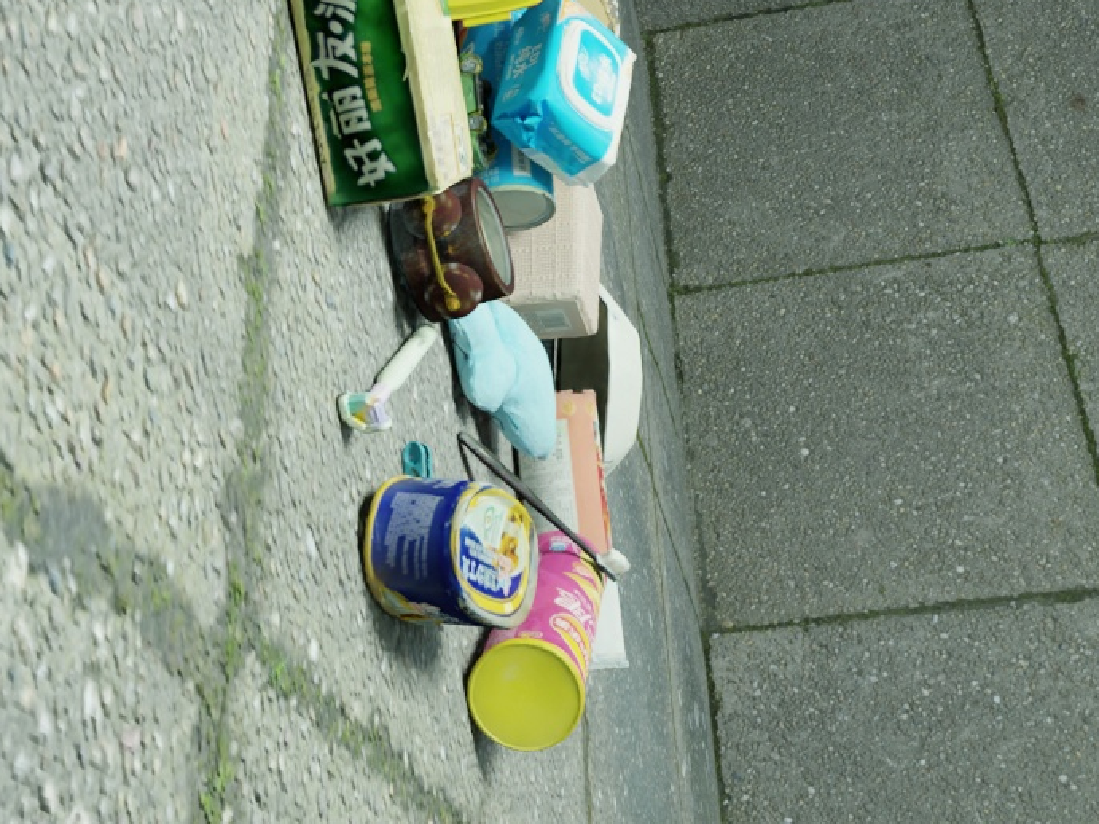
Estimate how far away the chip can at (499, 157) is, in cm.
113.7
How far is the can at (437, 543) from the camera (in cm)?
77.1
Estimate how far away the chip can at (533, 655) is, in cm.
98.0
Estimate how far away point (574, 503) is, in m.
1.105
